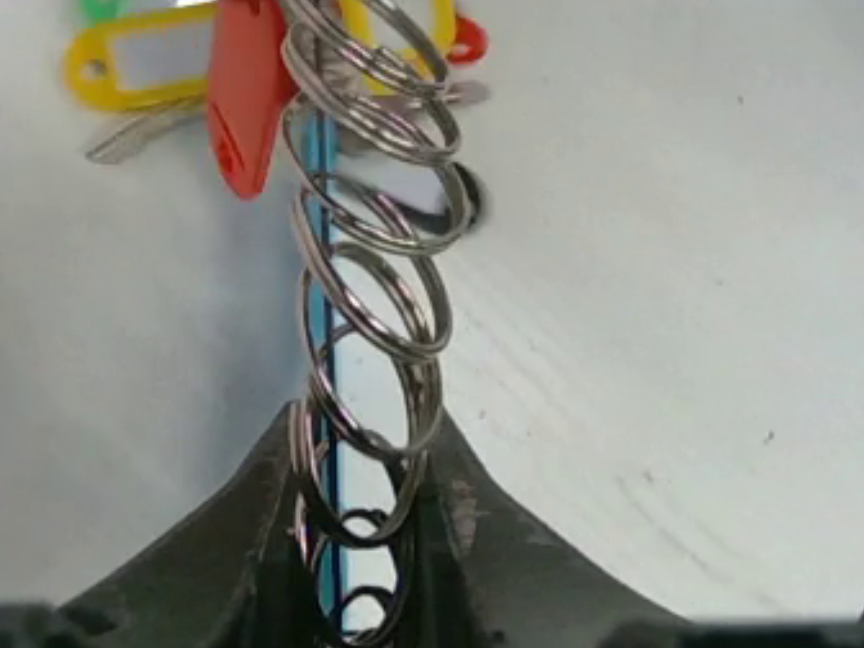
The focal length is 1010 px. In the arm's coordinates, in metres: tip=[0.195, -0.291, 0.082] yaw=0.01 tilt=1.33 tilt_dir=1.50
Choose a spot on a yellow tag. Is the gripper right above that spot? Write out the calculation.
Yellow tag: pixel (137, 63)
Going straight down, the gripper lands at: (267, 525)
Offset right in the picture ≈ -0.037 m
Offset up in the picture ≈ 0.109 m
Picture right, in the arm's axes = (cos(yaw), sin(yaw)) = (cos(0.01), sin(0.01)) = (1.000, 0.010)
Picture up, in the arm's axes = (-sin(yaw), cos(yaw)) = (-0.010, 1.000)
Move = offset right × picture right + offset up × picture up = -0.037 × (1.000, 0.010) + 0.109 × (-0.010, 1.000) = (-0.038, 0.109) m
Target = tip + move = (0.195, -0.291) + (-0.038, 0.109) = (0.157, -0.182) m
Distance to move = √((-0.038)² + 0.109²) = 0.115 m
Lined up (within 0.02 m)? 0.115 ≥ 0.02, so no
